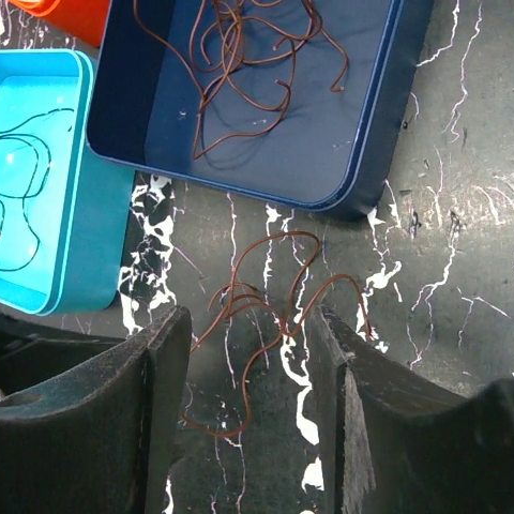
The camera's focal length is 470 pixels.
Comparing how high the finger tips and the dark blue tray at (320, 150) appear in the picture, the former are lower.
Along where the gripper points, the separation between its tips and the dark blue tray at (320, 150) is 0.153 meters.
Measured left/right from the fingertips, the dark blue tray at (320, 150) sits 0.040 meters right.
